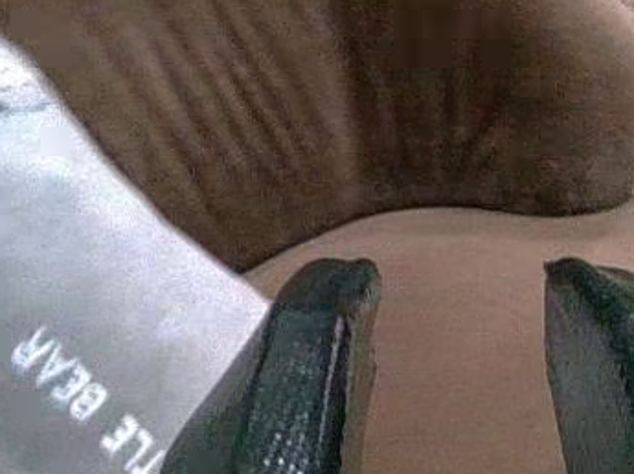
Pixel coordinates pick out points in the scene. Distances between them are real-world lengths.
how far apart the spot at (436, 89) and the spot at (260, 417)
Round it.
about 72 cm
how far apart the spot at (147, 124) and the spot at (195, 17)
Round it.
about 11 cm
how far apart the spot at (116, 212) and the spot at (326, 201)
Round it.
about 31 cm
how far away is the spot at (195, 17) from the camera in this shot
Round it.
about 73 cm
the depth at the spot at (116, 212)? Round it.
about 52 cm
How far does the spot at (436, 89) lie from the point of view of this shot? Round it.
about 75 cm
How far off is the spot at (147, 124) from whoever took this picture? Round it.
about 71 cm
